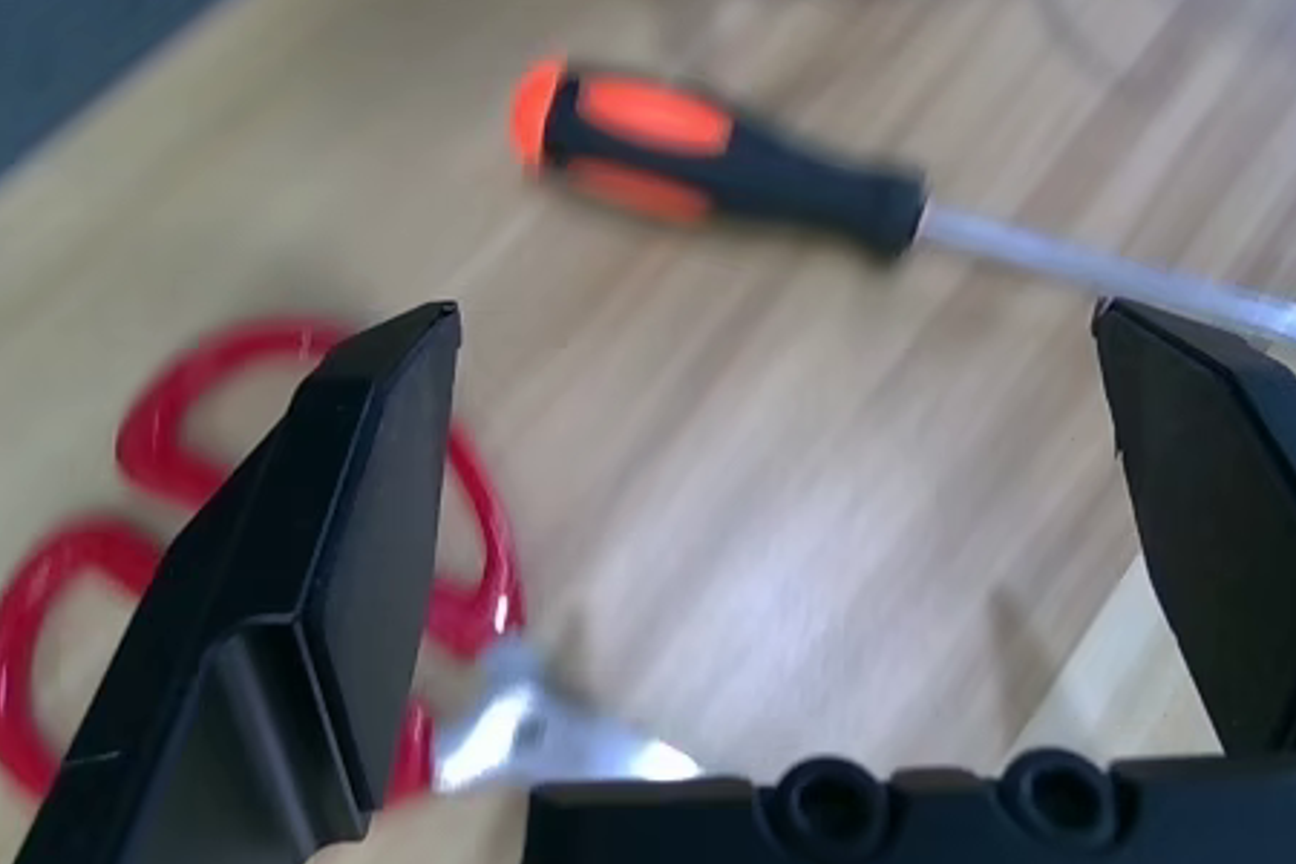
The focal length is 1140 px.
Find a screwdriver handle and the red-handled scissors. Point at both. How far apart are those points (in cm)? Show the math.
Screwdriver handle: at (666, 151), depth ≈ 23.9 cm
Red-handled scissors: at (96, 545), depth ≈ 22.2 cm
Difference in the image plane ≈ 13.6 cm
Depth difference = 23.9 − 22.2 = 1.7 cm
Total distance = √(difference in the image plane² + depth difference²) = √(13.6² + 1.7²) = 13.7 cm
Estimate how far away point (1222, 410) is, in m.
0.103
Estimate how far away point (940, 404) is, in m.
0.231
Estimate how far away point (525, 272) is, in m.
0.252
